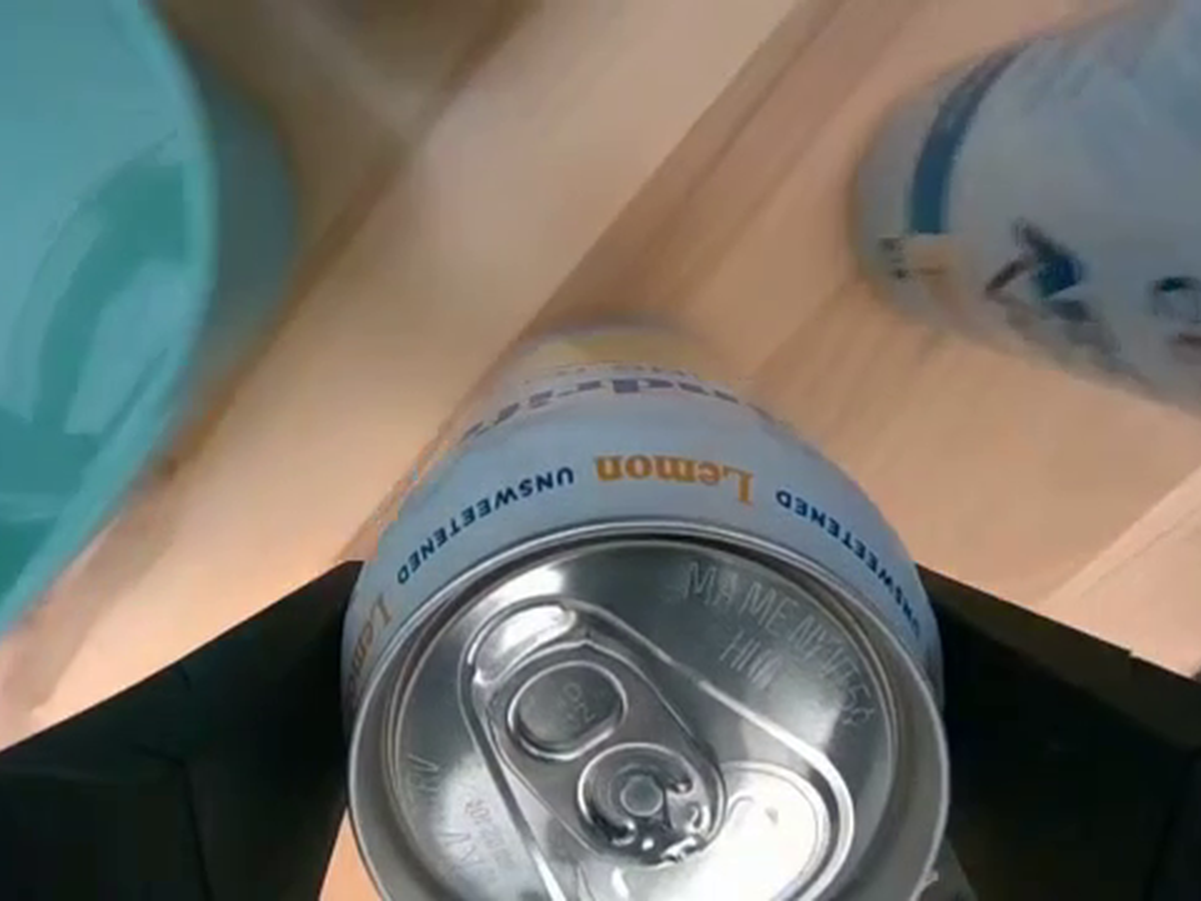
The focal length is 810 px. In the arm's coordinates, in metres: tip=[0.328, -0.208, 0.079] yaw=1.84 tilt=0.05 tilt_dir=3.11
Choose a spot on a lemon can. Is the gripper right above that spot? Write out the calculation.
Lemon can: at (644, 677)
Where the gripper would land: (619, 599)
Error right in the image ≈ -0.002 m
Error up in the image ≈ 0.009 m, ignoring height (the point only appears below the landing spot because of the viewpoint)
Image right, in the arm's axes = (cos(yaw), sin(yaw)) = (cos(1.84), sin(1.84)) = (-0.266, 0.964)
Image up, in the arm's axes = (-sin(yaw), cos(yaw)) = (-0.964, -0.266)
Move = error right * image right + error up * image up = -0.002 * (-0.266, 0.964) + 0.009 * (-0.964, -0.266) = (-0.008, -0.004) m
New position = tip + move = (0.328, -0.208) + (-0.008, -0.004) = (0.320, -0.212) m
Distance to move = sqrt((-0.008)^2 + (-0.004)^2) = 0.009 m
Lined up (within 0.02 m)? 0.009 < 0.02, so yes
